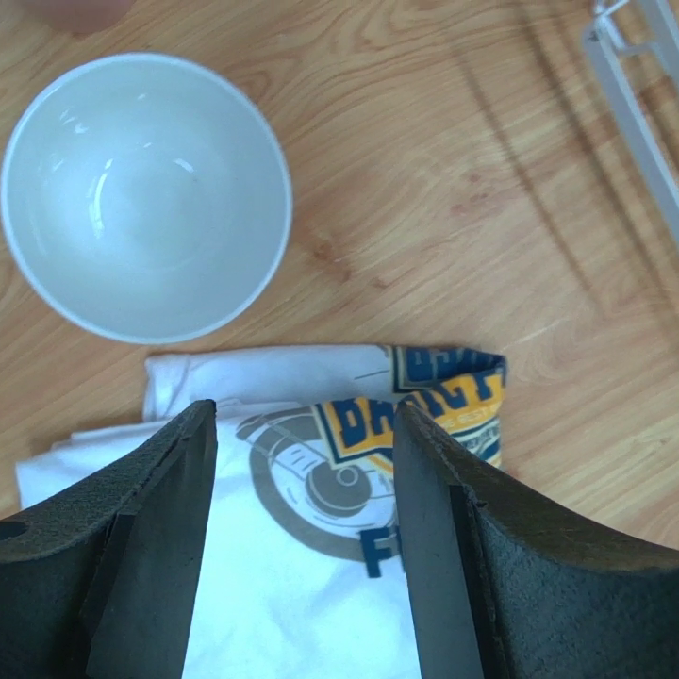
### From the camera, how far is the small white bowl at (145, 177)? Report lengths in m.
0.306 metres

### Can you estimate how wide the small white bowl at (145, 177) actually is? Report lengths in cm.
11.9 centimetres

